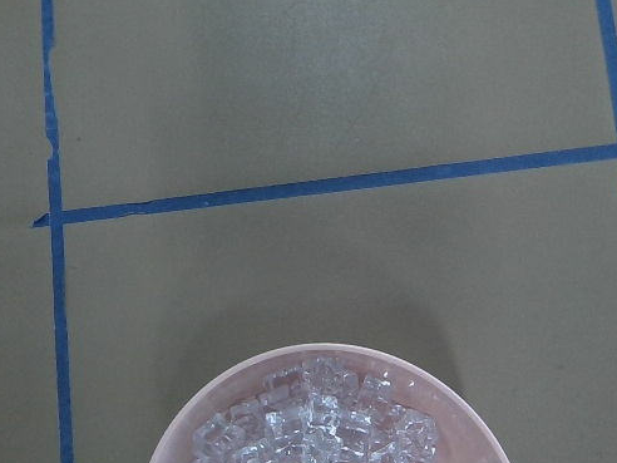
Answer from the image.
real distance point (266, 109) to point (267, 453) = 9.3 inches
distance from point (281, 85) to point (410, 320) = 7.6 inches
far object point (410, 320) vs point (267, 453) = Point (410, 320)
point (266, 109) depth from viewpoint = 16.7 inches
